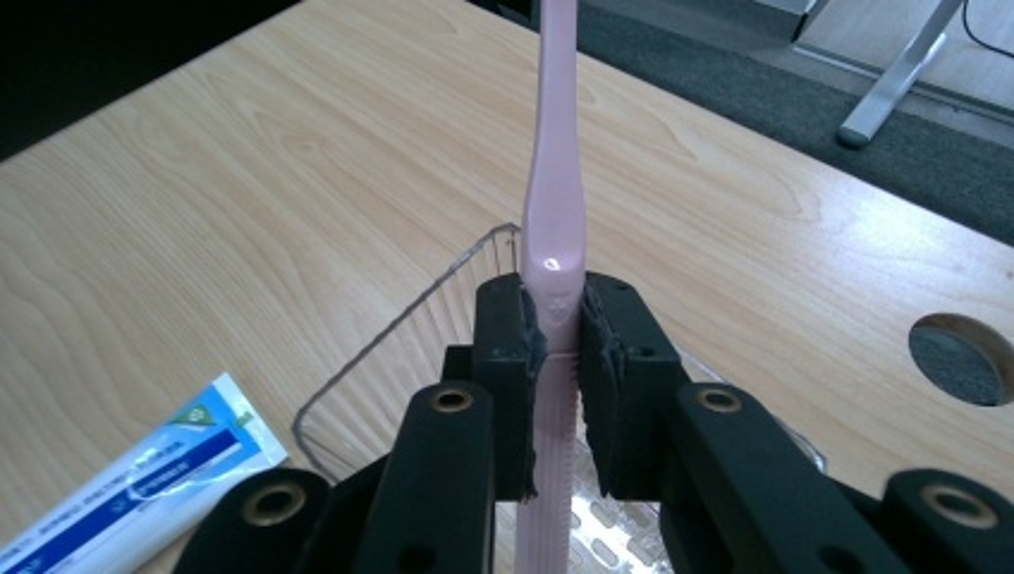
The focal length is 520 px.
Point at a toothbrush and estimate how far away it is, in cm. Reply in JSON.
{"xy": [553, 202], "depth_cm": 9.6}
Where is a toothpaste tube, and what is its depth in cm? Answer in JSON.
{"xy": [139, 505], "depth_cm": 21.8}
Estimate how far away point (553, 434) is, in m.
0.099
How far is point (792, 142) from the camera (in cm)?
115.6
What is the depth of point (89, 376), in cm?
27.6
